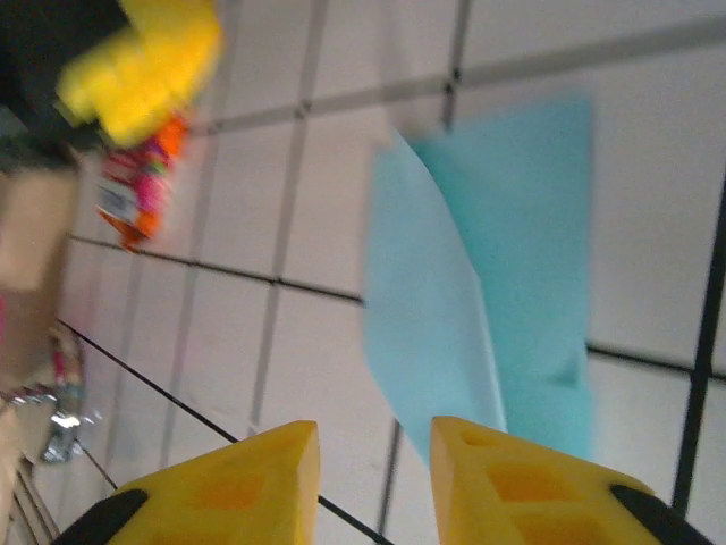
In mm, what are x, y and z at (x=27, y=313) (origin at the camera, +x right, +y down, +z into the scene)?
(-426, 47, 564)

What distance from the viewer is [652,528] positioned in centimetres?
5.3

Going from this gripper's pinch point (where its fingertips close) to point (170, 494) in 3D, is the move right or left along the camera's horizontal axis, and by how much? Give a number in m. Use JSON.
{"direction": "left", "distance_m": 0.029}

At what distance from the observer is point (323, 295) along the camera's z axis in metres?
0.232

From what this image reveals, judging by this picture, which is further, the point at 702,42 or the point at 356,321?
the point at 356,321

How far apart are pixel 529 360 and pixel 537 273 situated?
0.031 metres

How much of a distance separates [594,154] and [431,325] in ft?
0.286

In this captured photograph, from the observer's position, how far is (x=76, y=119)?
0.169m

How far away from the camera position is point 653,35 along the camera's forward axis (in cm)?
14.2

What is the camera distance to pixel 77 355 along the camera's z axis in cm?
46.6

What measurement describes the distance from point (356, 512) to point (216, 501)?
15.2 cm

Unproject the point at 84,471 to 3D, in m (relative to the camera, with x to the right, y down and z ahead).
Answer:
(-0.270, 0.189, 0.431)

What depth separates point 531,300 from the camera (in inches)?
6.30

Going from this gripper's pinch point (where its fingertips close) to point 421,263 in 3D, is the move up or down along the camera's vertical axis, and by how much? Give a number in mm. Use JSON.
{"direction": "up", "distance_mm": 40}

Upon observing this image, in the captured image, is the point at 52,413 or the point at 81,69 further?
the point at 52,413

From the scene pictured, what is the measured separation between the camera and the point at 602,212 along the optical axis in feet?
0.483

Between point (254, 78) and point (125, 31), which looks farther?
point (254, 78)

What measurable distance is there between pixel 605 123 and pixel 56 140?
198mm

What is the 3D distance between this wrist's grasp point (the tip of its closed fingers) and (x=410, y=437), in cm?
10.3

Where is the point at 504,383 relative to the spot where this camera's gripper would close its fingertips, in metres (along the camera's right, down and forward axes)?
(0.050, 0.004, 0.071)

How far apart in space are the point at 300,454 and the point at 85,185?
0.556m

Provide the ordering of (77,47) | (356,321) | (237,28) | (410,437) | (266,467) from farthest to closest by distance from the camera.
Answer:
(237,28) → (356,321) → (410,437) → (77,47) → (266,467)

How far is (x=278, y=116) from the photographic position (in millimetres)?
274

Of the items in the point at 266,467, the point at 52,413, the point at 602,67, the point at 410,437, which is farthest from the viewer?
the point at 52,413

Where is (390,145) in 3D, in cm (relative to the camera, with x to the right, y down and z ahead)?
(1.3, -6.2, 21.1)

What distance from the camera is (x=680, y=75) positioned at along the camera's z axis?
136mm
